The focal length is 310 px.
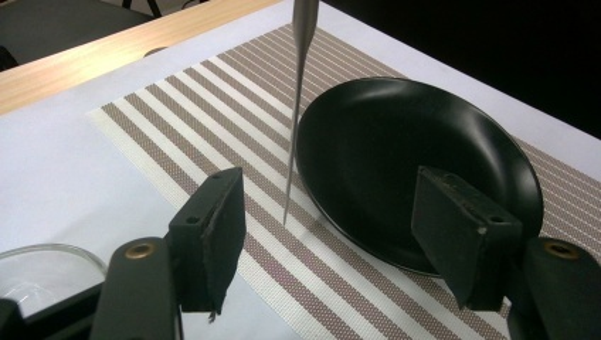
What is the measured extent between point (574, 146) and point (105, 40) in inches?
22.33

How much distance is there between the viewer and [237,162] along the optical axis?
0.27m

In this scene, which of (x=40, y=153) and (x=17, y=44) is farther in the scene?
(x=17, y=44)

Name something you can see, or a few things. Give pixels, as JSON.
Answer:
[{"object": "knife", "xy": [296, 106]}]

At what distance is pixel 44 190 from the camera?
234 mm

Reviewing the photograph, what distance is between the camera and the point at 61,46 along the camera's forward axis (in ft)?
2.37

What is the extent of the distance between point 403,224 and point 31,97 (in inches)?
15.17

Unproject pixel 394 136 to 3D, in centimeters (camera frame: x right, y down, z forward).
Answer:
(9.2, -3.3, 30.0)

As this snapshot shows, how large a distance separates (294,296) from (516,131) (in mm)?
305

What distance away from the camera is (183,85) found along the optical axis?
322 millimetres

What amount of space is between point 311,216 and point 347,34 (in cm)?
29.0

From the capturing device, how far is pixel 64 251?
13.2 cm

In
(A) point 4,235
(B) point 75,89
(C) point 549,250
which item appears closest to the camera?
(C) point 549,250

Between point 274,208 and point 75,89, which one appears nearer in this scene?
point 274,208

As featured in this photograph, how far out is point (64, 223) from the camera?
0.22m

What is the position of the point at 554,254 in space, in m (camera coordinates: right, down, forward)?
(0.052, 0.017, 0.063)

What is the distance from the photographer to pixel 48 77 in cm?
33.6

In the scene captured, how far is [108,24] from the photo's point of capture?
797 mm
